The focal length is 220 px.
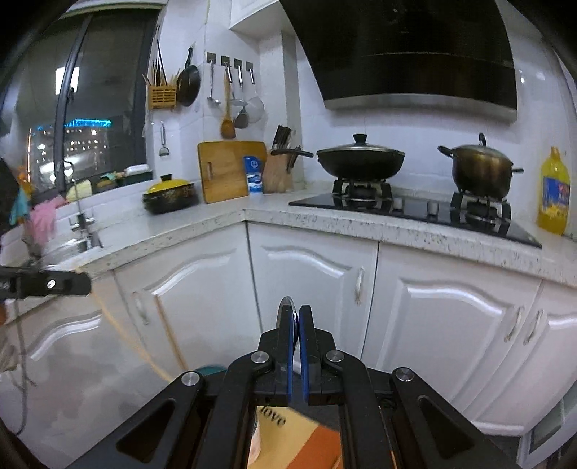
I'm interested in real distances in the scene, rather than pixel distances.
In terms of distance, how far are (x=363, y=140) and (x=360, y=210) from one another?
326mm

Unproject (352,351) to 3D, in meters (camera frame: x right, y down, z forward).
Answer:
(0.203, 0.312, 0.661)

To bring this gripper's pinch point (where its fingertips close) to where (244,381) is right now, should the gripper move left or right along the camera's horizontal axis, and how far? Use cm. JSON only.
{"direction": "left", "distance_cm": 1.7}

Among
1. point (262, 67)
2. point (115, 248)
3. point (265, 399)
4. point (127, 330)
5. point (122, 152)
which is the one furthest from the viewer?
point (262, 67)

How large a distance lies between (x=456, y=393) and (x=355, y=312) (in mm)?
460

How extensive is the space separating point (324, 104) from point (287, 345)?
1105 millimetres

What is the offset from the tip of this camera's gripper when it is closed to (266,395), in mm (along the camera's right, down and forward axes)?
(-9, 12, -63)

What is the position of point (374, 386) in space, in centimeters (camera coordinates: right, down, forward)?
(3.0, 4.7, 6.5)

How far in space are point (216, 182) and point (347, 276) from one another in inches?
27.38

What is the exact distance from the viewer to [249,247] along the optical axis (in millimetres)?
789

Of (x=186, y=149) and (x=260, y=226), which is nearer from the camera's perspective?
(x=260, y=226)

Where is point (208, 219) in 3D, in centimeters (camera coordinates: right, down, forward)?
(-23.5, -10.4, 60.3)

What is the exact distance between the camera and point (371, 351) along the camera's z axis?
24.09 inches

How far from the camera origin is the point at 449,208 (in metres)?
0.567

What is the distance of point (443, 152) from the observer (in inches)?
21.54

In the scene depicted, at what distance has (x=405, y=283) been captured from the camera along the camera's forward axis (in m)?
0.484

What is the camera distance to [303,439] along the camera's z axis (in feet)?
0.870

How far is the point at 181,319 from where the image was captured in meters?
0.609

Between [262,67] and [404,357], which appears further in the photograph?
[262,67]

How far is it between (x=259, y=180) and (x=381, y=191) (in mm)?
568

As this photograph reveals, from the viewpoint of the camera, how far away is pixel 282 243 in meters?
0.682

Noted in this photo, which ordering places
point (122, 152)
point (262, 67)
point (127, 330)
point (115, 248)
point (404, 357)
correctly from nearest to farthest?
point (115, 248) → point (127, 330) → point (404, 357) → point (122, 152) → point (262, 67)

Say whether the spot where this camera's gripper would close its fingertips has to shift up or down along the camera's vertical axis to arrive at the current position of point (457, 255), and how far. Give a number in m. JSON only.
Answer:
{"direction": "up", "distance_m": 0.037}

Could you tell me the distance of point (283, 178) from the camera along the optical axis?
1012mm

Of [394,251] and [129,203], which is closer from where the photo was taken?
[394,251]

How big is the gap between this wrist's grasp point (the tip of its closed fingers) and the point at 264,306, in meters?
0.760

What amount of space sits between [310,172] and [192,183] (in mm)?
634
